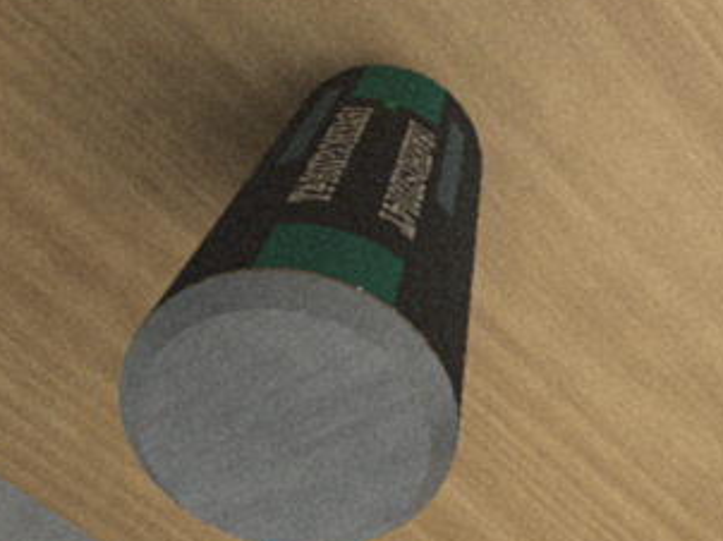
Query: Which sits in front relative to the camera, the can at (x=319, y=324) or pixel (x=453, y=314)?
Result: can at (x=319, y=324)
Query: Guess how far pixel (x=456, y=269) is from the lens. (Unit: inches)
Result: 6.7
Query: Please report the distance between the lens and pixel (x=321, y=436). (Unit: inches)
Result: 5.6
